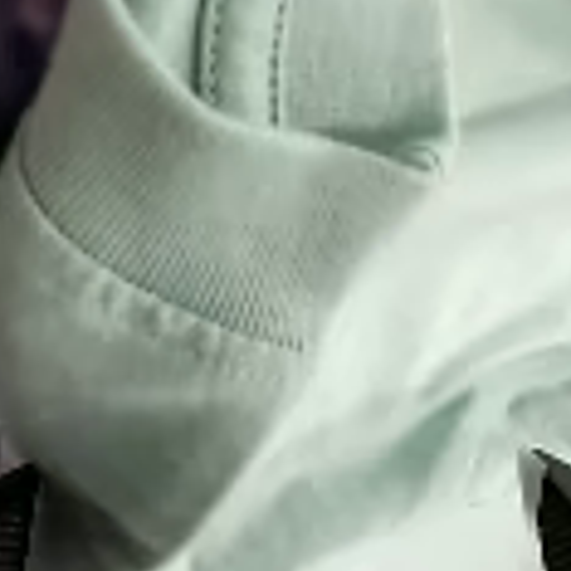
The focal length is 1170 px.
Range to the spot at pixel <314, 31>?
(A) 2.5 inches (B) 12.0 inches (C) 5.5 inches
C
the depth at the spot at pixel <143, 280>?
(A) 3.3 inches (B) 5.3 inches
B
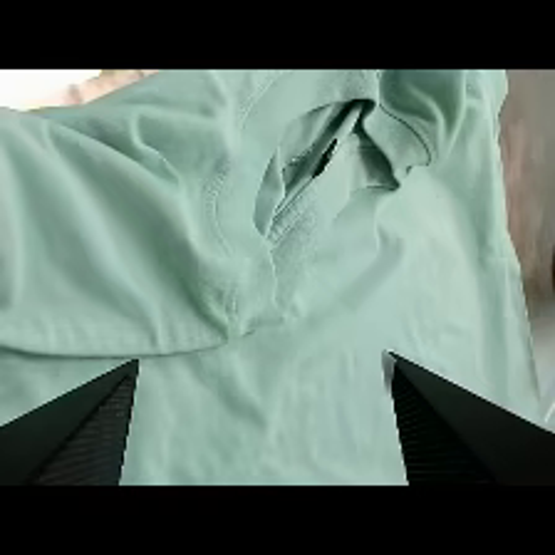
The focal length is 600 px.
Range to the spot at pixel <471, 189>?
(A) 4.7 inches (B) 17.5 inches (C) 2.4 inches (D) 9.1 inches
B
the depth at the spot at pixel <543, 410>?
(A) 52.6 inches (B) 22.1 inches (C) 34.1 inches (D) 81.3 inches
B
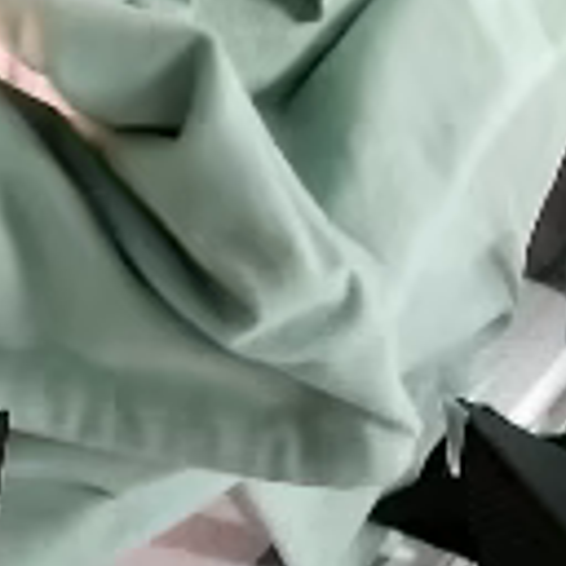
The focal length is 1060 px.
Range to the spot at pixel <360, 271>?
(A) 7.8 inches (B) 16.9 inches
A
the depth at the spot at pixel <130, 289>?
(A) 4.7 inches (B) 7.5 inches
B
